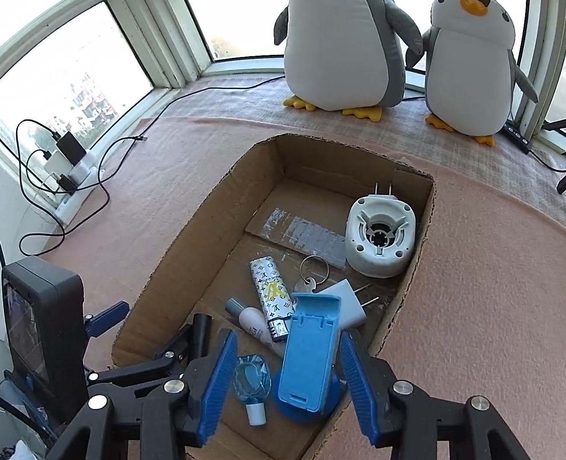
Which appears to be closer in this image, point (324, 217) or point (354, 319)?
point (354, 319)

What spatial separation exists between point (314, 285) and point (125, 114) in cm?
60.4

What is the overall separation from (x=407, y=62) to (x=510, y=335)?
34.2 cm

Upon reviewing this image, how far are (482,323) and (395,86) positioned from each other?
305mm

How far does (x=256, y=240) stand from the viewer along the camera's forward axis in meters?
0.27

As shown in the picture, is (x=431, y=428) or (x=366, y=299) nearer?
(x=431, y=428)

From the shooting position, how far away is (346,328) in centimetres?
17.9

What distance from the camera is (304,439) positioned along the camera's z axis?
0.16m

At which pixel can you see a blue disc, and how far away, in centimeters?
[332, 397], 15.6 centimeters

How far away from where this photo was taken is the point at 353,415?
16.3cm

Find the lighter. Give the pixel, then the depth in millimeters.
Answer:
[269,294], 208 millimeters

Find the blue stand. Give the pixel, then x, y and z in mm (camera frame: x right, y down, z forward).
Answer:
[309, 350], at (18, 81, 169)

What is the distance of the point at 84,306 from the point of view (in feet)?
0.93

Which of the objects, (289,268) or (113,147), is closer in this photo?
(289,268)

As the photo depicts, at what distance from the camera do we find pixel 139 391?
0.13 metres

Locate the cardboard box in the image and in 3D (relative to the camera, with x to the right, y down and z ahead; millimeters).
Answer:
(282, 190), at (-1, -42, 290)

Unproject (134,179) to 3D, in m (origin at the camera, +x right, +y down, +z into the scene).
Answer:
(-0.246, -0.092, 0.397)

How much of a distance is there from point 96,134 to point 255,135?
413 millimetres

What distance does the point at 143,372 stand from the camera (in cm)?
14.9

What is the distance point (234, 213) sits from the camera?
257 millimetres

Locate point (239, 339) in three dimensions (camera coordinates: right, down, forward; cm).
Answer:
(-3.7, 9.1, 21.1)
